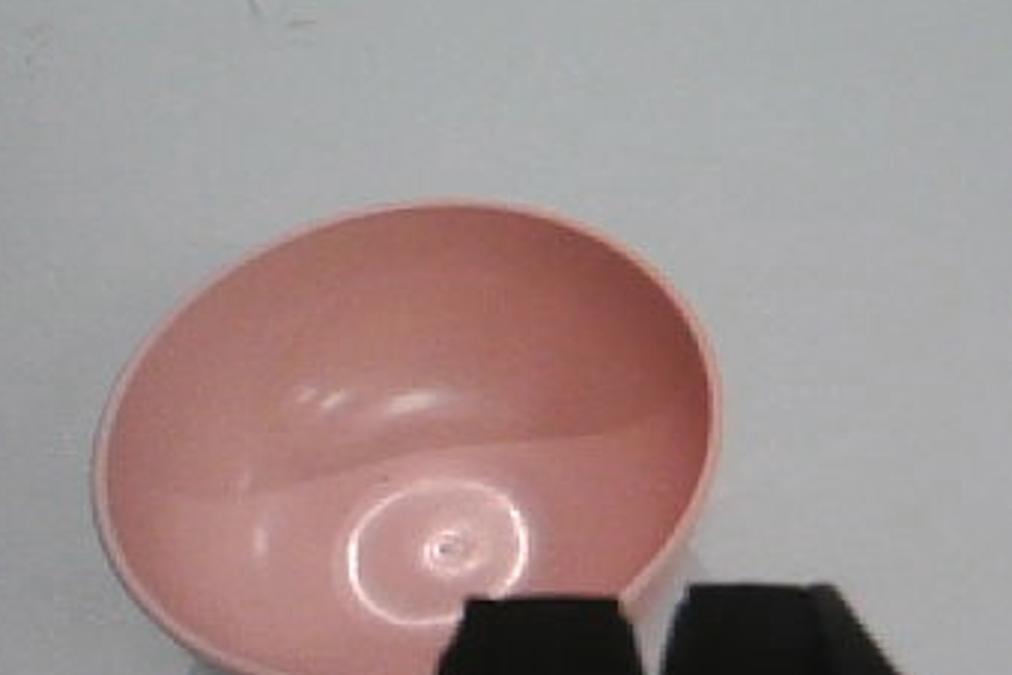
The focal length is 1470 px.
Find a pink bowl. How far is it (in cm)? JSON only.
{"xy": [419, 410], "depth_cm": 37.2}
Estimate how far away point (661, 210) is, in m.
0.448
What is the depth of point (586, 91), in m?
0.490
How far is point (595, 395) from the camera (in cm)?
35.9
